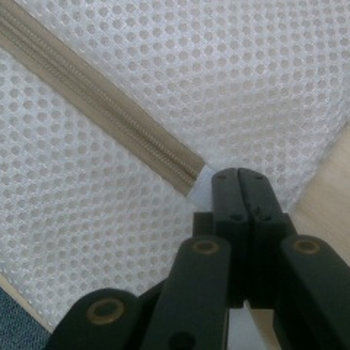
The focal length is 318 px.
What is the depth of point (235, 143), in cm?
10.9
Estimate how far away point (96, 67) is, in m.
0.114
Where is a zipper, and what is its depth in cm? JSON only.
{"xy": [81, 110], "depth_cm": 11.4}
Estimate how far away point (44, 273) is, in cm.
11.4
